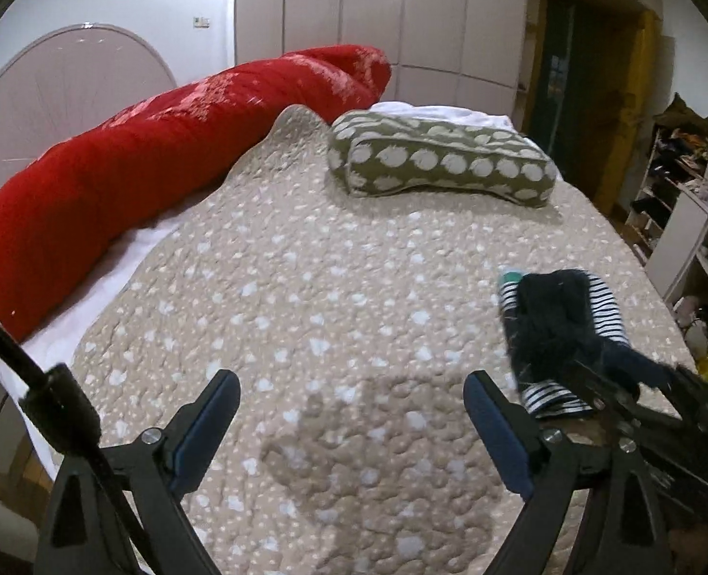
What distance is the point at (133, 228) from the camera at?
The point at (133, 228) lies at roughly 35.9cm from the camera.

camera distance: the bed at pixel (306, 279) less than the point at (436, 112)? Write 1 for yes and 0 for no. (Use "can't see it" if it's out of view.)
1

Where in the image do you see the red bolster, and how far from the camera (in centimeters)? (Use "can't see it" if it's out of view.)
(137, 168), 31.6cm

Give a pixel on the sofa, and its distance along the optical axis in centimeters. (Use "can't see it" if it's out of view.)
can't see it

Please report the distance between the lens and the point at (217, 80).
The point at (217, 80) appears at a camera distance of 46.9cm.

